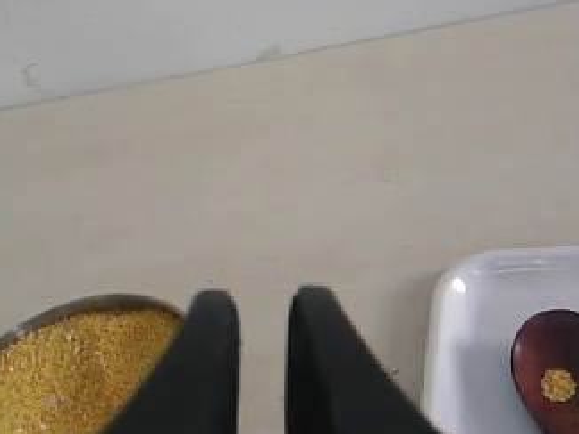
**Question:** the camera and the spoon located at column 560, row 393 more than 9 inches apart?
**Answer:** yes

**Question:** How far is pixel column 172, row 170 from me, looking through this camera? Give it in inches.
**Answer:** 24.4 inches

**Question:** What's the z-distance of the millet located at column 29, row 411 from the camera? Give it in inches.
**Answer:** 16.1 inches

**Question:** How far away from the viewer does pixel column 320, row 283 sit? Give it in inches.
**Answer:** 19.5 inches

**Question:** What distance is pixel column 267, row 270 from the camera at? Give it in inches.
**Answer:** 20.3 inches

